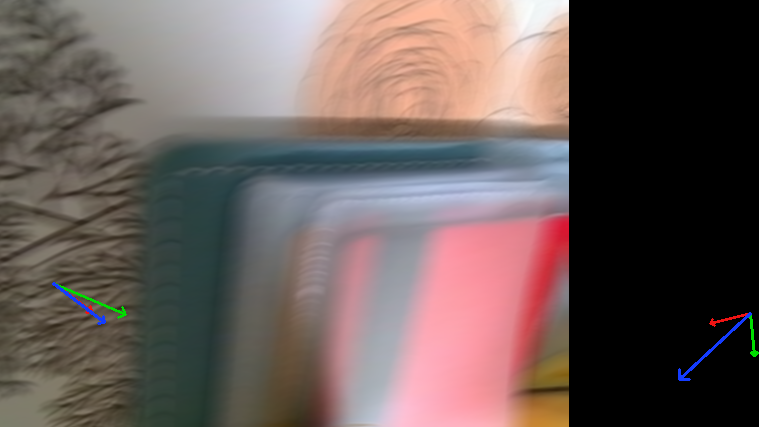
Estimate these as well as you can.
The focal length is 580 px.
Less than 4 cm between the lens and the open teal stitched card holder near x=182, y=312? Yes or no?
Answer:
No
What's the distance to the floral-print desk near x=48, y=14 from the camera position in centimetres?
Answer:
Close to 6.0 cm.
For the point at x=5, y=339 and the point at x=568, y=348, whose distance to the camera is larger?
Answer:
It's the point at x=568, y=348.
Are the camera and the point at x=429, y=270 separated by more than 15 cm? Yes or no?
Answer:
No
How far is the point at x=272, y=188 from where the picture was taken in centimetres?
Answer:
7.3 cm, roughly.
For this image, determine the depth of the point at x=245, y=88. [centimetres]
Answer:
I'd say 7.4 cm.
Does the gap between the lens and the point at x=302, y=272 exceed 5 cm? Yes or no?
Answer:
Yes
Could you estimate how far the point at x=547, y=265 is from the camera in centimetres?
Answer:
Depth: 10.7 cm.
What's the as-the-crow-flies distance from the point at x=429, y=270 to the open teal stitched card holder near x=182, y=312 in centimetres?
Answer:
3.8 cm or so.
